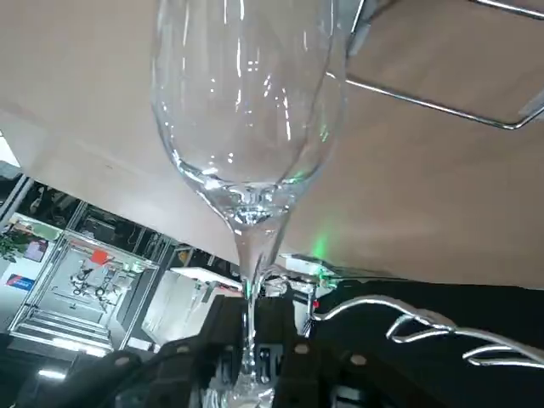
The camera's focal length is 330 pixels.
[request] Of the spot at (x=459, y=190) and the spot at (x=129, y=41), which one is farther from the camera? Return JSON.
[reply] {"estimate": "spot at (x=459, y=190)"}
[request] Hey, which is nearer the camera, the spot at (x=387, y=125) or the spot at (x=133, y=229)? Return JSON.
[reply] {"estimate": "spot at (x=387, y=125)"}
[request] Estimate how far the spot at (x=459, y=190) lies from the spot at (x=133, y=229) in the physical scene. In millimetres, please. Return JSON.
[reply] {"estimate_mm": 4884}
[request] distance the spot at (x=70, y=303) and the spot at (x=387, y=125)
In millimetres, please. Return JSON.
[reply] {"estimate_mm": 5711}
